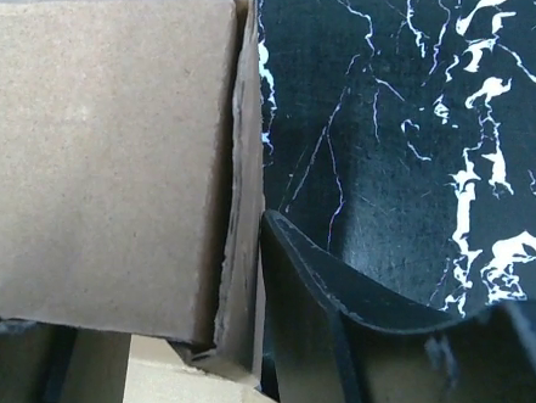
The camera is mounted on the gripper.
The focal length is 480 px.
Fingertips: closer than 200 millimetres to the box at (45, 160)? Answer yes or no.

Yes.

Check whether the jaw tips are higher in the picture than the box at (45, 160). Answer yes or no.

No.

